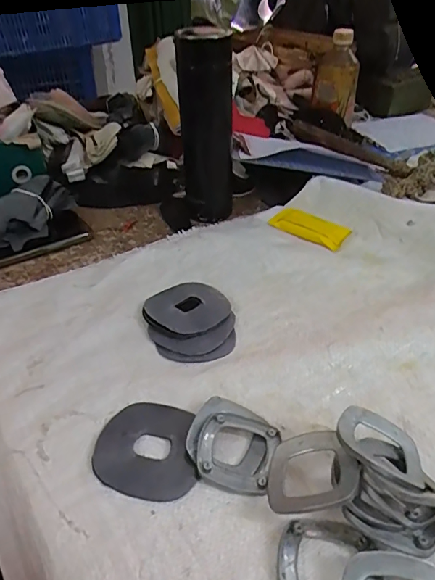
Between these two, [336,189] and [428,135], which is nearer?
[336,189]

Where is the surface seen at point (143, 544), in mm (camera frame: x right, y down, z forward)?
(-47, 162, 285)

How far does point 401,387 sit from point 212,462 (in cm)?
18.2

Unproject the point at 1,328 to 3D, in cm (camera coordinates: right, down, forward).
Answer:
(-21.2, 3.7, 43.9)

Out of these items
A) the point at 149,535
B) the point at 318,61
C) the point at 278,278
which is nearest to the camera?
the point at 149,535

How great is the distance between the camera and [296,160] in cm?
66.2

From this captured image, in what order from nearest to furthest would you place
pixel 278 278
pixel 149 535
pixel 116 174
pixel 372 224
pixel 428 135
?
pixel 149 535
pixel 278 278
pixel 372 224
pixel 116 174
pixel 428 135

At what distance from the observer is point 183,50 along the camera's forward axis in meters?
0.513

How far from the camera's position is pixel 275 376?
39.3cm

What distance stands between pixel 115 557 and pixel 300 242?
409 mm

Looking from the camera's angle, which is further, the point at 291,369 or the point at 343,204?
the point at 343,204

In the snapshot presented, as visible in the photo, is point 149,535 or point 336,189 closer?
point 149,535

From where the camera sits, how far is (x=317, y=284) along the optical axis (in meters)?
0.510

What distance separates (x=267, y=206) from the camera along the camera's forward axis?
66.4 cm

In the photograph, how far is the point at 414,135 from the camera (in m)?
0.882

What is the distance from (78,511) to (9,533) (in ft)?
0.207

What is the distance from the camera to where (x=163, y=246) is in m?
0.558

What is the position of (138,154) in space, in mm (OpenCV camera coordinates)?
(-128, -219, 722)

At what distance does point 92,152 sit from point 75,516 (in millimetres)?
581

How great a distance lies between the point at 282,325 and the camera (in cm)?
45.2

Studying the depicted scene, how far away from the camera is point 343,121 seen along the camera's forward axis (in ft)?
2.632

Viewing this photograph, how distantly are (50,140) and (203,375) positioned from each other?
524mm

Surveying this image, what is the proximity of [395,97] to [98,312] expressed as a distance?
809 mm
